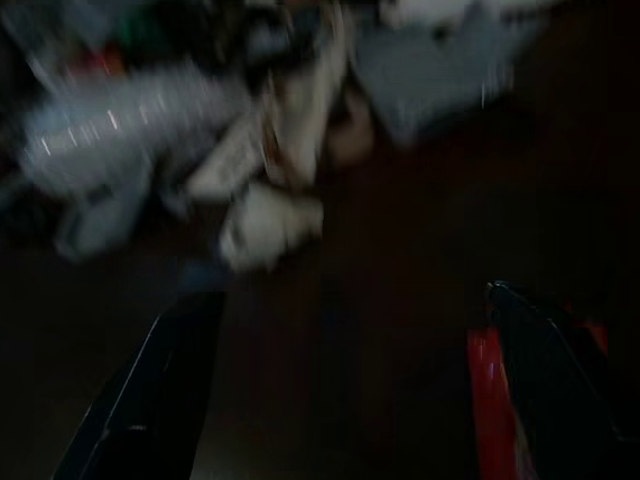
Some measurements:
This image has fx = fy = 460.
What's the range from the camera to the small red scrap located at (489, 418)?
111 millimeters, roughly.
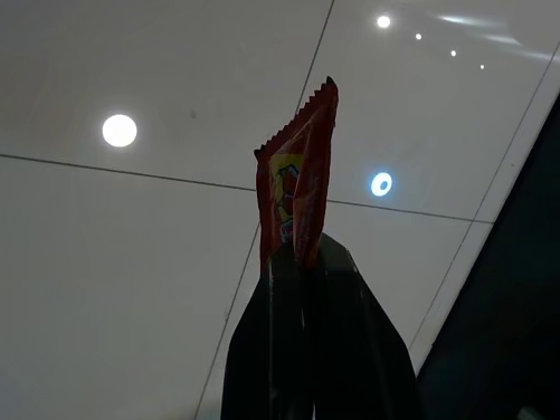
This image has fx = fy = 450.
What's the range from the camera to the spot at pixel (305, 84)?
731 millimeters, roughly.
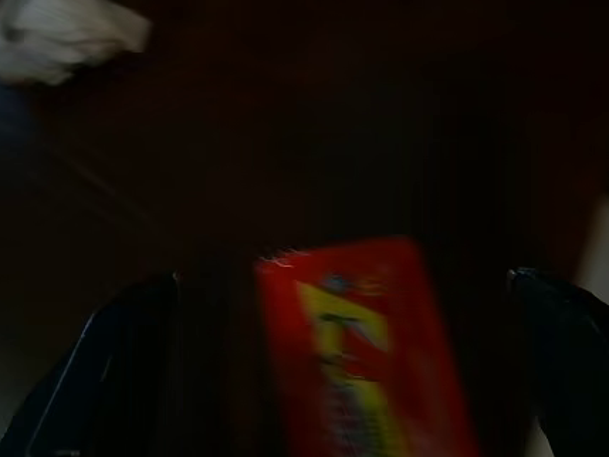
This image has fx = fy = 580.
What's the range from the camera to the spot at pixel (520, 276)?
118 millimeters, roughly.
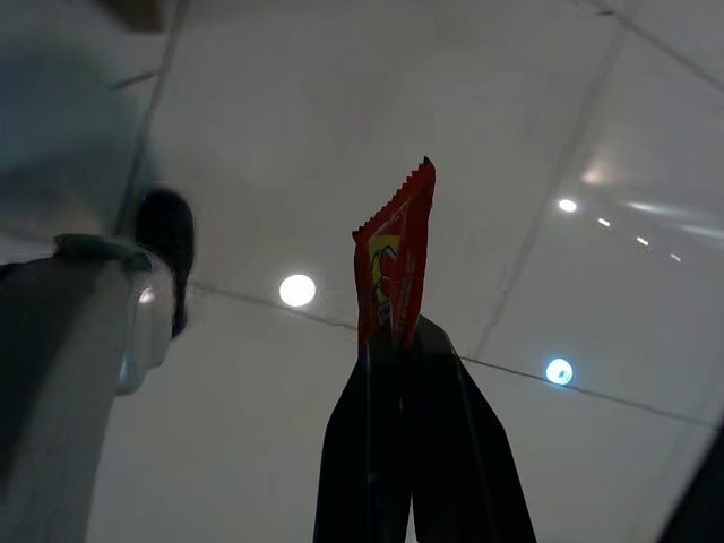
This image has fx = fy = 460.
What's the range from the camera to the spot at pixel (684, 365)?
916 millimeters, roughly.
